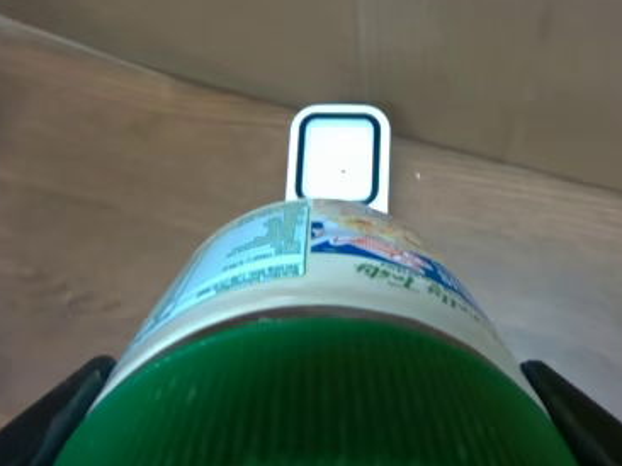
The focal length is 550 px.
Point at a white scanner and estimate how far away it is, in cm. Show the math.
Position in the image: (339, 159)
Opposite edges: (289, 152), (389, 159)
Size in pixels = sqrt((389 - 289)^2 + (159 - 152)^2) = 100 px
Physical size ≈ 8.7 cm
Distance = focal length * physical size / size in pixels = 550 * 8.7 / 100 = 47.9 cm
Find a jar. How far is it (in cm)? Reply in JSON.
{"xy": [323, 378], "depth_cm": 6.3}
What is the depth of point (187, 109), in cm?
62.5
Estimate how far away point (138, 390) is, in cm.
6.9
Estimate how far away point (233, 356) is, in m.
0.067
